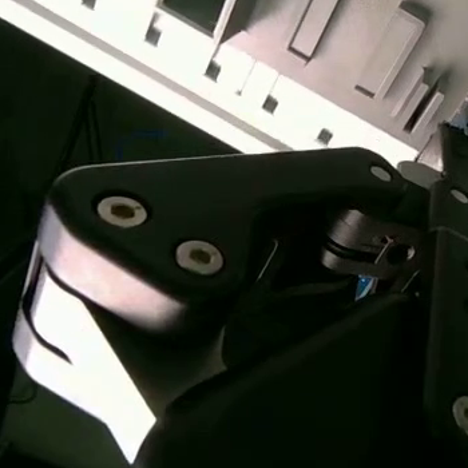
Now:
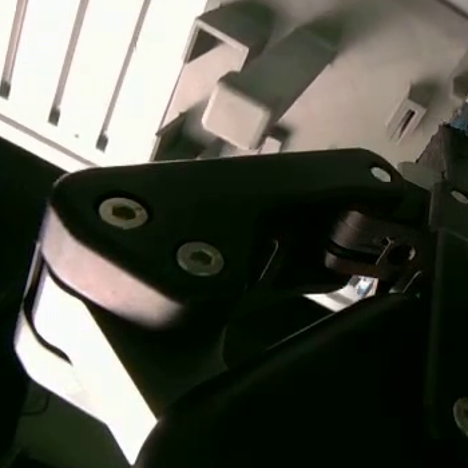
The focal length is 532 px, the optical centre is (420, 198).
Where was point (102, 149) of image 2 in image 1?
[90, 5]
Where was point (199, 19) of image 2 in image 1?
out of view
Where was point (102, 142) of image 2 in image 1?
out of view
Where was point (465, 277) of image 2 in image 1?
on the gripper
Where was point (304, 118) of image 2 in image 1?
out of view
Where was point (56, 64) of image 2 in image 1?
out of view
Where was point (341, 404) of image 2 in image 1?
on the gripper
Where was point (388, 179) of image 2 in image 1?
on the gripper
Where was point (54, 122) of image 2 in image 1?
out of view
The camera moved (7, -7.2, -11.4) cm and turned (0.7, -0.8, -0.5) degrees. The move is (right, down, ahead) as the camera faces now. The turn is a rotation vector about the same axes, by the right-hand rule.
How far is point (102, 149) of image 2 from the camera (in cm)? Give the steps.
Same point in image 1: (90, 5)
Lens distortion: too large to triangulate
Depth ≈ 43.2 cm
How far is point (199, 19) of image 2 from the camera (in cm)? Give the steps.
Same point in image 1: out of view, so can't triangulate
Depth ≈ 32.5 cm
